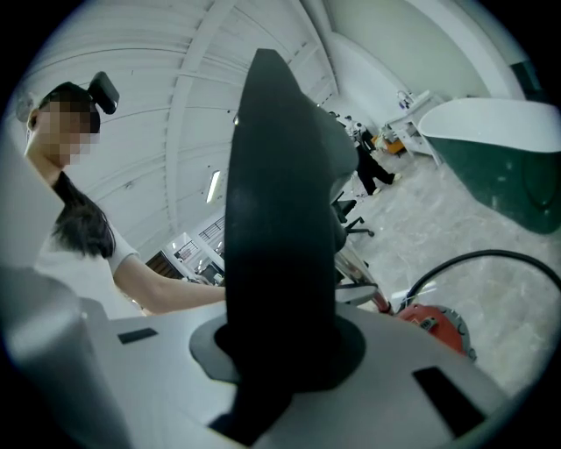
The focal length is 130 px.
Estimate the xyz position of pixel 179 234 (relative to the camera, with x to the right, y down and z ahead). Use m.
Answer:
(-3.211, 0.284, 3.552)

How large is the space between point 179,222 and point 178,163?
7.082 ft

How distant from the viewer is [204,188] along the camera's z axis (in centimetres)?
340.7

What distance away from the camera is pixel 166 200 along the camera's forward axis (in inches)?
94.19

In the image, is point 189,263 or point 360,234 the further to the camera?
point 189,263

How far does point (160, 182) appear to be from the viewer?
1945 millimetres

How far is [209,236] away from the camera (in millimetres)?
4230

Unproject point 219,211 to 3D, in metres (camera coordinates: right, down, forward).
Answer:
(-2.344, -0.523, 4.733)

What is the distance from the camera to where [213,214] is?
180.08 inches

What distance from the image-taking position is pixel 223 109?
69.55 inches

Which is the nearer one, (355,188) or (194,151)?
(194,151)

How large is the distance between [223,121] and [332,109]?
382.3 centimetres

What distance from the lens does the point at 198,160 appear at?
241.5 centimetres

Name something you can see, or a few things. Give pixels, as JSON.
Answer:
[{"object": "black nozzle", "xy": [280, 219]}]

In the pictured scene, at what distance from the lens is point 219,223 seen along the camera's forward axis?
454.6 cm

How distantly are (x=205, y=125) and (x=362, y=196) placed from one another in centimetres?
311.7

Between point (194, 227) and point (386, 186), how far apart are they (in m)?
5.175

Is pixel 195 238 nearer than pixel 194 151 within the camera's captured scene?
No
